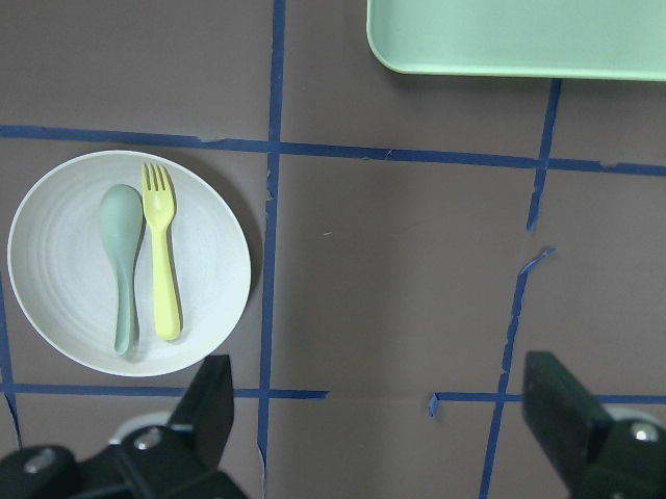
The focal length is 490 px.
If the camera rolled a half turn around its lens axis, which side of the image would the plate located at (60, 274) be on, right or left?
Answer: Right
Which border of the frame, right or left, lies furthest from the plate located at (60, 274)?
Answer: Right
